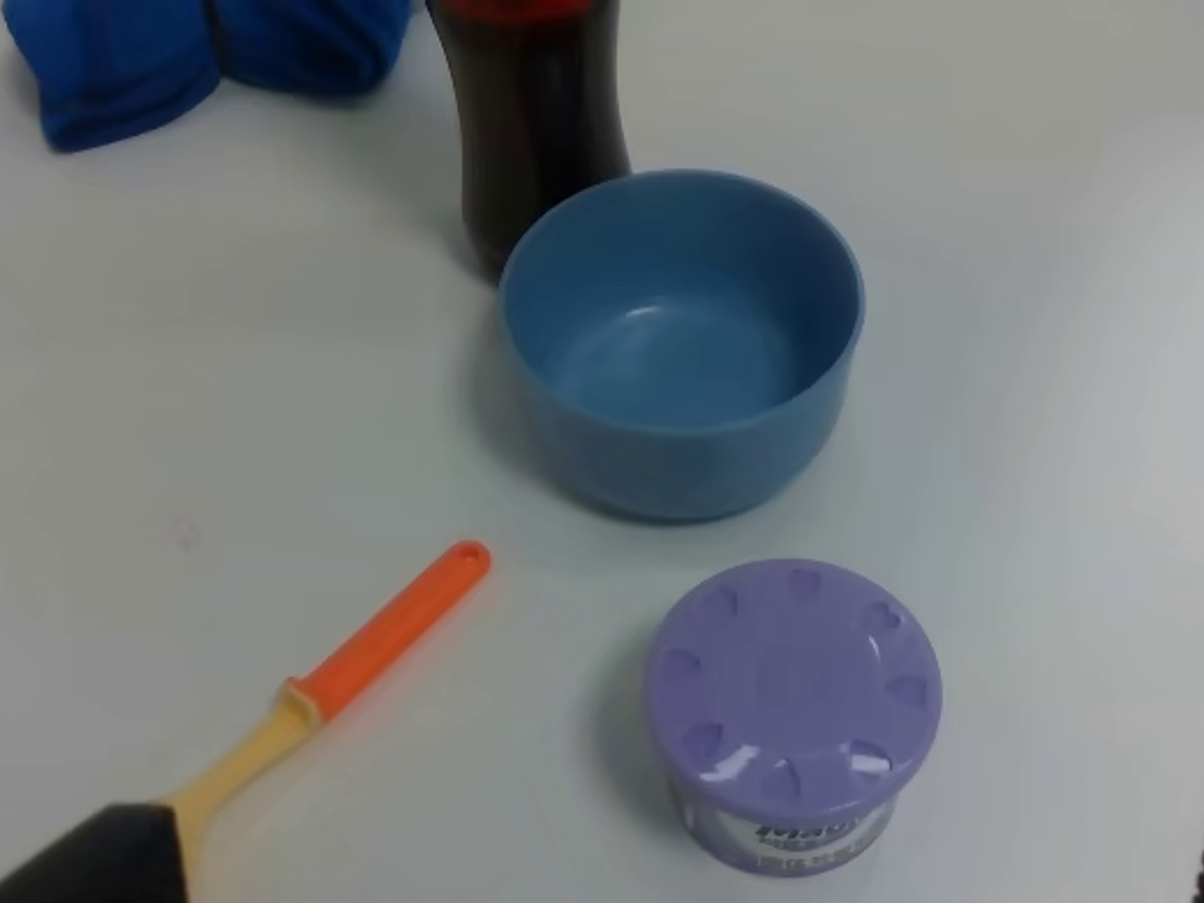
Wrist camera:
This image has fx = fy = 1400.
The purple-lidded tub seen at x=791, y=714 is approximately 0.075 meters in width.
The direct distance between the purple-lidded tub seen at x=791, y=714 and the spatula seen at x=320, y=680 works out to 0.144 meters.
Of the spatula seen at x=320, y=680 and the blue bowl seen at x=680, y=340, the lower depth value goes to the spatula.
